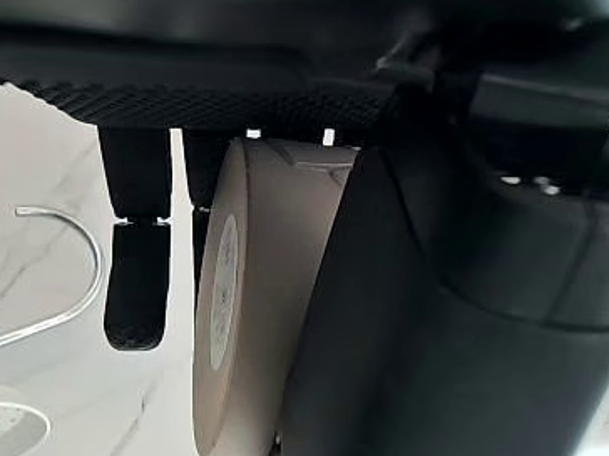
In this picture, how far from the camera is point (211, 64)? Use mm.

64 mm

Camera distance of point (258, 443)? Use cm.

9.6 cm

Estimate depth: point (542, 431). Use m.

0.064 m

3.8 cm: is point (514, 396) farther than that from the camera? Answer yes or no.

yes

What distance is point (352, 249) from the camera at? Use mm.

76 mm

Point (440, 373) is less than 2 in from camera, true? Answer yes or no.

no

